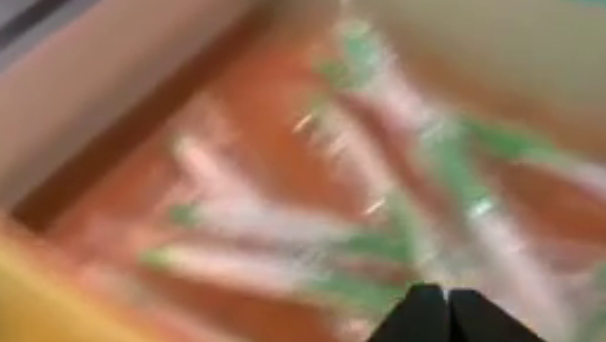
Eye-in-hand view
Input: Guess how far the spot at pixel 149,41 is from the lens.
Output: 33.5 centimeters
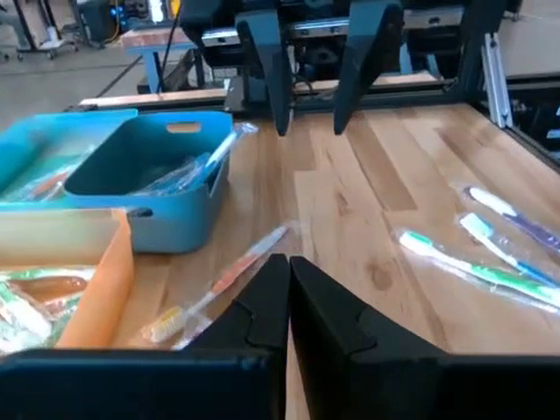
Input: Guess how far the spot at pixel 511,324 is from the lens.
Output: 29.8 centimeters
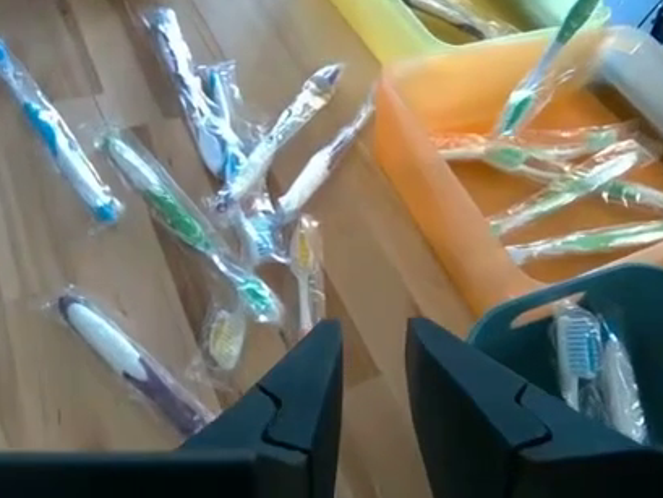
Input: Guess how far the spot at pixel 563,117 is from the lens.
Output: 44.7 centimeters
